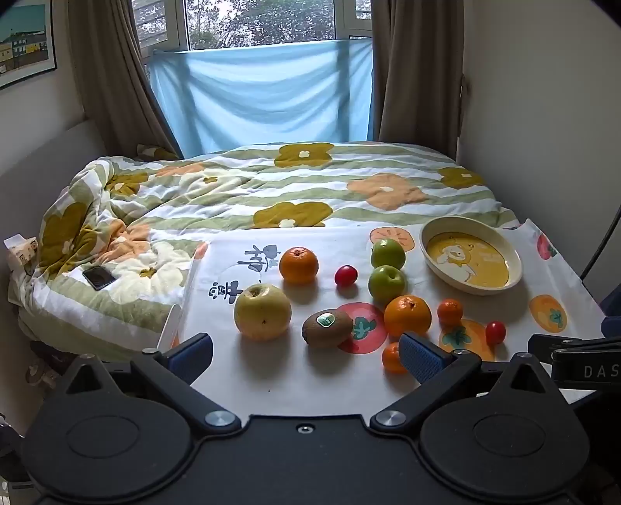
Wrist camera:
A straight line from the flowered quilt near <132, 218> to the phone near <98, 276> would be 32.3 centimeters long.
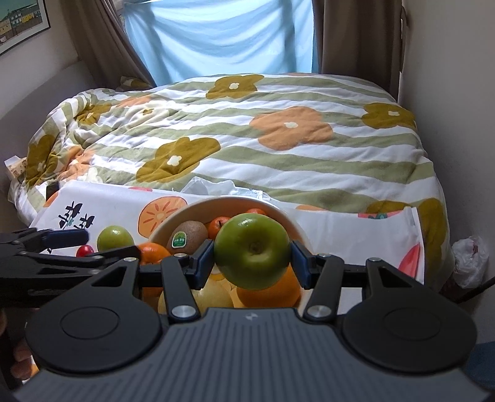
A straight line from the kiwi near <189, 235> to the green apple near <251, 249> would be 14.9 centimeters long.
